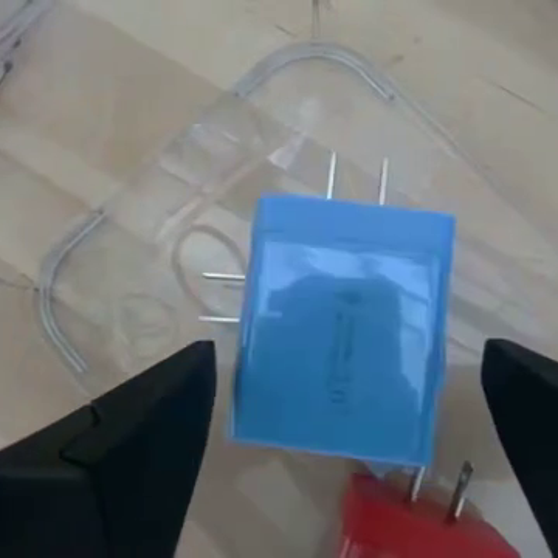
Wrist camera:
From this vantage point, how far off is the blue pronged adapter at (x=344, y=344)? -> It's 113 mm away.
My fingers vs the blue pronged adapter at (x=344, y=344): how far apart, left to right? -> Estimate: 2 mm to the left.
